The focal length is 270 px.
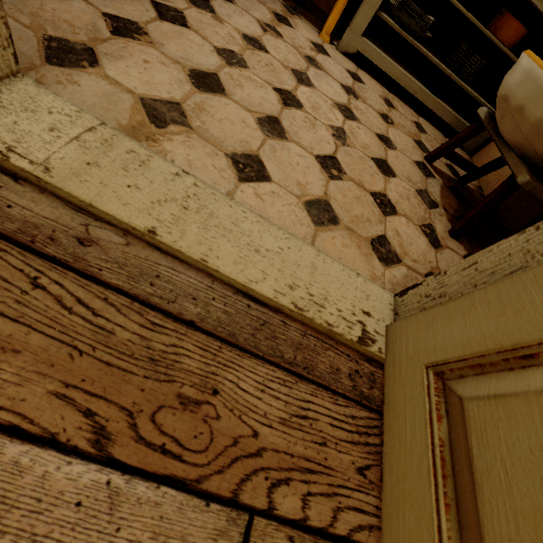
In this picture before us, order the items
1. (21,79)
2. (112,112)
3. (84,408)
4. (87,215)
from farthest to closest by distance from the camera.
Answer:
(112,112), (21,79), (87,215), (84,408)

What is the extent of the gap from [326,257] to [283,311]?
22cm

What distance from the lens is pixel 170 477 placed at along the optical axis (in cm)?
43

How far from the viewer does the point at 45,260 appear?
489 millimetres

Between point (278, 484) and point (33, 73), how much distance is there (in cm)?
107

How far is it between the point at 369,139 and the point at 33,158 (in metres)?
1.37

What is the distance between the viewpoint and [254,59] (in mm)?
1230

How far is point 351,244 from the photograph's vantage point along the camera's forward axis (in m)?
0.92

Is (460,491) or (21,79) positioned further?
(21,79)

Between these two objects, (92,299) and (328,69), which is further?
(328,69)

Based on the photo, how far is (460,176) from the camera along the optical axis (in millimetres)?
1781

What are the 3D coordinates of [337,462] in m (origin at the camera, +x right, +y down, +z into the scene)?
(0.13, 0.39, 0.55)

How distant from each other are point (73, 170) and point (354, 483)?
0.86 m

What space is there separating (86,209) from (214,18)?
4.07ft

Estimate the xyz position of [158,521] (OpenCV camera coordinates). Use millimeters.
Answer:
(-166, 366, 398)

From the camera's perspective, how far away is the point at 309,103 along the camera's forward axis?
1.27 metres

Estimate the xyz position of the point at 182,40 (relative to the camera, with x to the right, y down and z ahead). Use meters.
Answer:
(-0.34, -0.88, 1.04)

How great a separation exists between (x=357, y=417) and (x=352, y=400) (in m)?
0.04

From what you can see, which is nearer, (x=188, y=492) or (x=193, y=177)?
(x=188, y=492)

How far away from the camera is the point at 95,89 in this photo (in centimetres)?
73

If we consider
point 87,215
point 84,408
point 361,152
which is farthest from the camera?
point 361,152

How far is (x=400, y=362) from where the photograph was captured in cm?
65

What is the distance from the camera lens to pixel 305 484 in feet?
1.67
